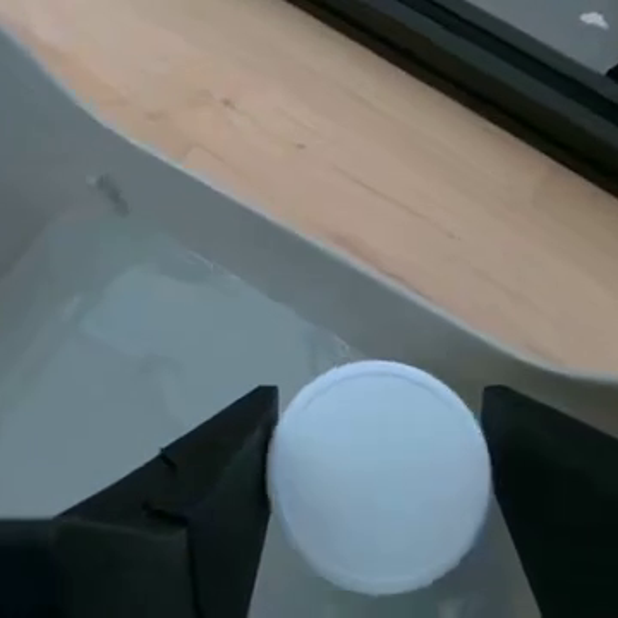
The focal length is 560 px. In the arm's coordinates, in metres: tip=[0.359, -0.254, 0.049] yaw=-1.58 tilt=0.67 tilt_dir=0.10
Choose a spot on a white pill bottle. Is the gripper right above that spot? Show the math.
White pill bottle: at (378, 472)
Spot straight below the gripper: (378, 407)
Gap right in the image ~ -0.001 m
Gap up in the image ~ -0.013 m
Image right, in the arm's axes = (cos(yaw), sin(yaw)) = (cos(-1.58), sin(-1.58)) = (-0.009, -1.000)
Image up, in the arm's axes = (-sin(yaw), cos(yaw)) = (1.000, -0.009)
Move = gap right * image right + gap up * image up = -0.001 * (-0.009, -1.000) + (-0.013) * (1.000, -0.009) = (-0.013, 0.001) m
New position = tip + move = (0.359, -0.254) + (-0.013, 0.001) = (0.346, -0.253) m
Length of the move = sqrt((-0.013)**2 + 0.001**2) = 0.013 m
Lined up (within 0.02 m)? 0.013 < 0.02, so yes
